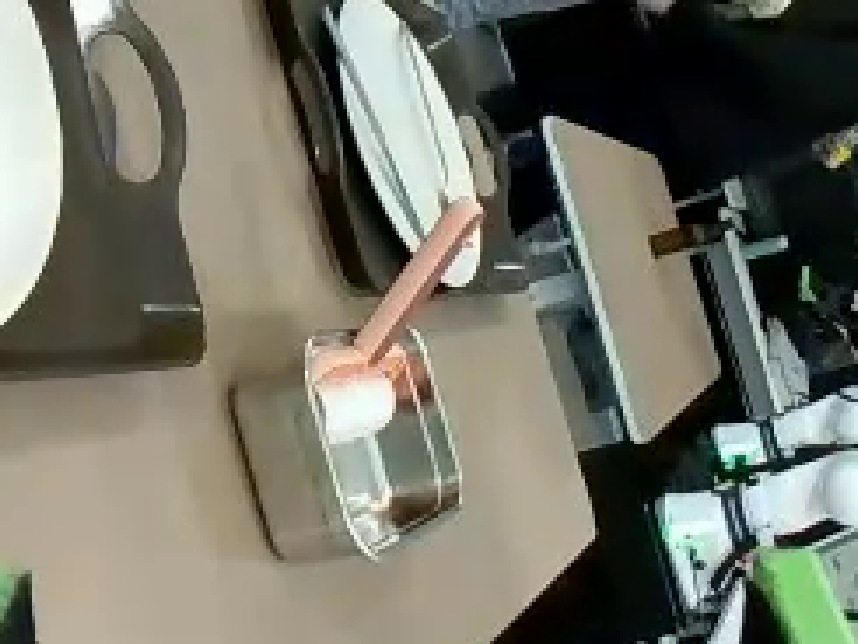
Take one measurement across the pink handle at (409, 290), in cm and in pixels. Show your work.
Real size ≈ 10.8 cm
Edges: (362, 359), (472, 202)
Size in pixels = sqrt((472 - 362)^2 + (359 - 202)^2) = 192 px
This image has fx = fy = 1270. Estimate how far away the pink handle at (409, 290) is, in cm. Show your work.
Distance from the camera = focal length * real size / size in pixels = 1270 * 10.8 / 192 = 71.4 cm
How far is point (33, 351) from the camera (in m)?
0.540
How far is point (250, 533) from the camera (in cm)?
65.9
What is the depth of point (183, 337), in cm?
65.0
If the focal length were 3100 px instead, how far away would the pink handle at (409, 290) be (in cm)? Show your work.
Distance from the camera = focal length * real size / size in pixels = 3100 * 10.8 / 192 = 174.4 cm
